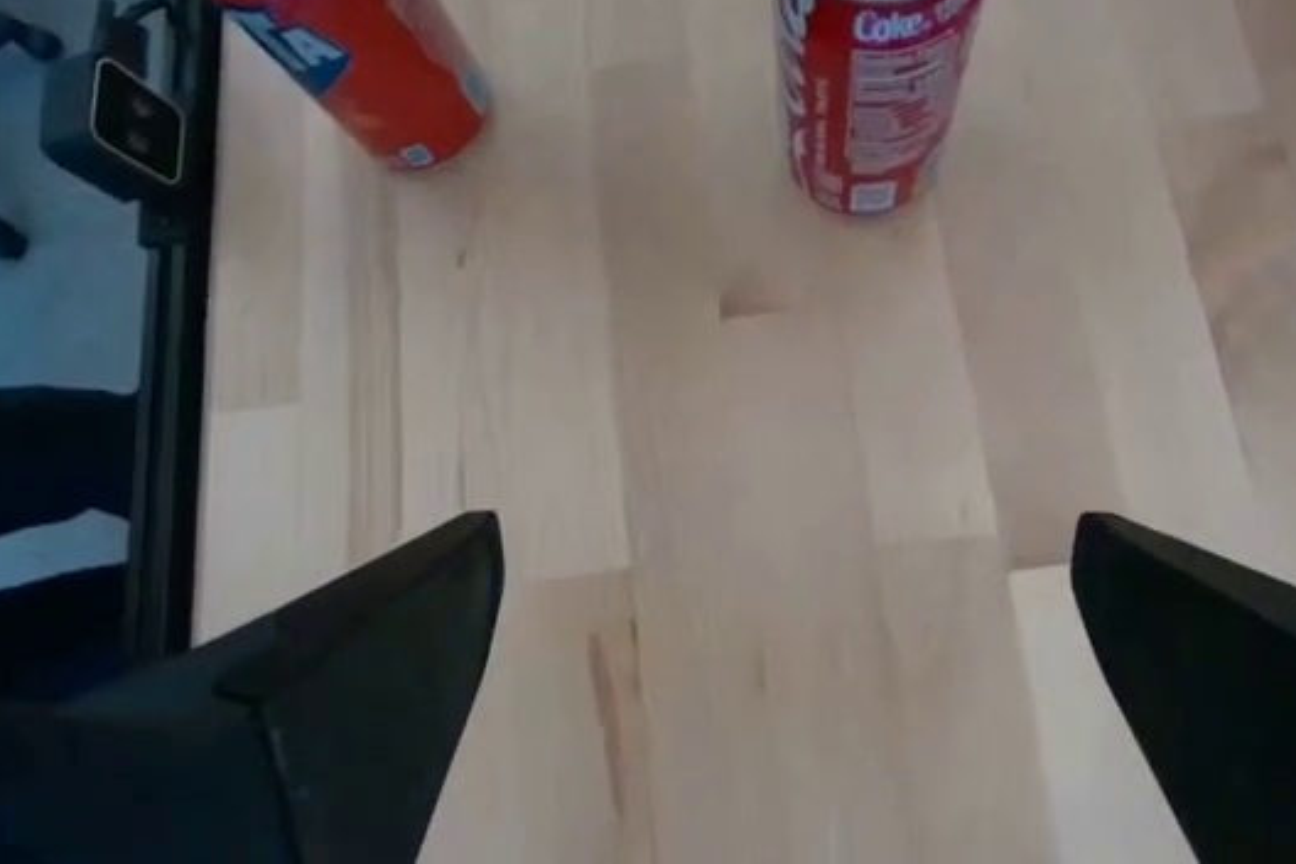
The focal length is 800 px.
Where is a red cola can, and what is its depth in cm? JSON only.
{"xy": [872, 33], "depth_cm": 23.0}
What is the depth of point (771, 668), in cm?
29.8
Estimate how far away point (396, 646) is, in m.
0.077
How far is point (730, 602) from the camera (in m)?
0.305
